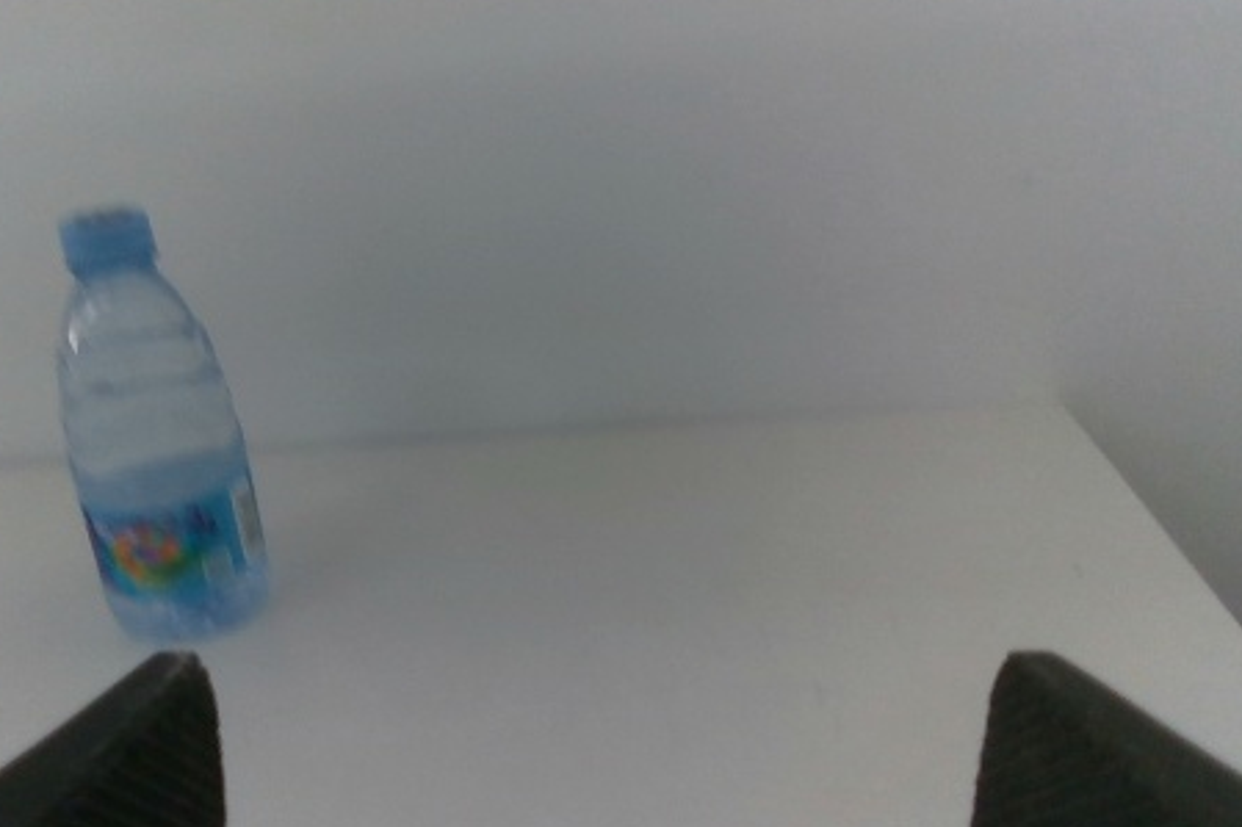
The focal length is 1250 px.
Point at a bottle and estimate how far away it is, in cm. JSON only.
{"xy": [156, 438], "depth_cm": 47.9}
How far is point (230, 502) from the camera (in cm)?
50.0
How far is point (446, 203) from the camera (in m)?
0.616
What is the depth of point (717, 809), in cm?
38.7
